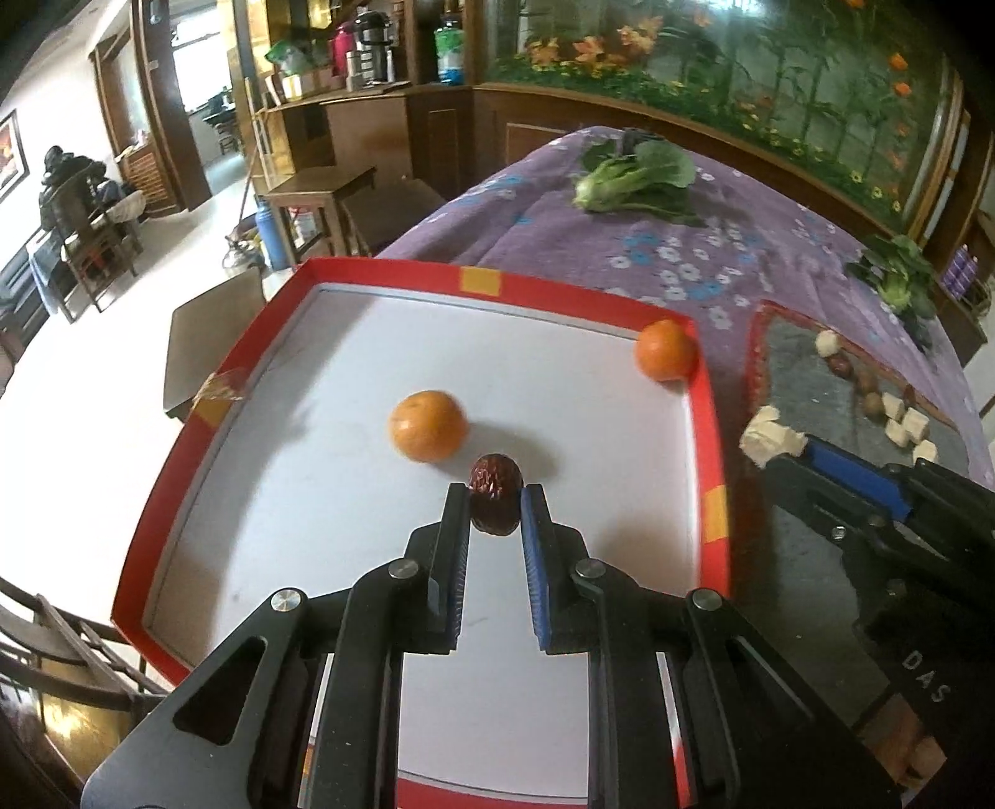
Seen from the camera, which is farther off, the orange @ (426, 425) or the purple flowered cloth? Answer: purple flowered cloth
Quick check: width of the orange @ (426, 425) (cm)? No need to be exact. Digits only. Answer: 3
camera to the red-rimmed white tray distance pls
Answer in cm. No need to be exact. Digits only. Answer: 16
